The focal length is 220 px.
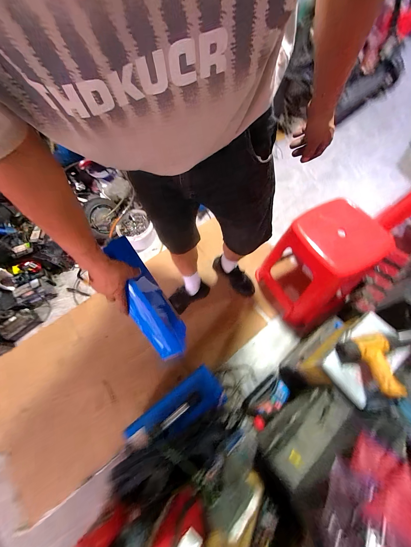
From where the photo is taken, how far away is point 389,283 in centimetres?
98.7

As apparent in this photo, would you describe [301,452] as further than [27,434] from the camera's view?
No

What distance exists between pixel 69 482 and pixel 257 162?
1313mm

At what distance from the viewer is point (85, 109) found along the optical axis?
22.6cm

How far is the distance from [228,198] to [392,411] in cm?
65.4

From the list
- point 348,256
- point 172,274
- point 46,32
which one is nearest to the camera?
point 46,32

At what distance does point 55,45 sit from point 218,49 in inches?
5.42

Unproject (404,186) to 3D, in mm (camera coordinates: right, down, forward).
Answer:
(1323, -579, 1445)

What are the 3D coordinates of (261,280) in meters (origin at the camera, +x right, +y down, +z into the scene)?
(0.304, 0.038, 1.185)

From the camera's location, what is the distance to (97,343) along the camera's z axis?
1095mm

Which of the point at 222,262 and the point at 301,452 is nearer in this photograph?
the point at 301,452

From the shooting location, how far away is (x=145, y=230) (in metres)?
1.28

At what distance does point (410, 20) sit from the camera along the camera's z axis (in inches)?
59.53

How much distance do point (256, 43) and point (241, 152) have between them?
0.28 meters

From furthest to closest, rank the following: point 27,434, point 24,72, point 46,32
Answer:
point 27,434 → point 24,72 → point 46,32

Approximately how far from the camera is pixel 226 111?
271 mm

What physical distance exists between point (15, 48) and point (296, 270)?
129.2 centimetres

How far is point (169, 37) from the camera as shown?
7.29 inches

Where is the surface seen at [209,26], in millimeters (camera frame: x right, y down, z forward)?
(3, -208, 182)

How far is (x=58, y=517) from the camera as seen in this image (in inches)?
32.92

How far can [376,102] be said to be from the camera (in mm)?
1901

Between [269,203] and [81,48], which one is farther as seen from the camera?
[269,203]

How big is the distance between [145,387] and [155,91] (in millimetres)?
1099
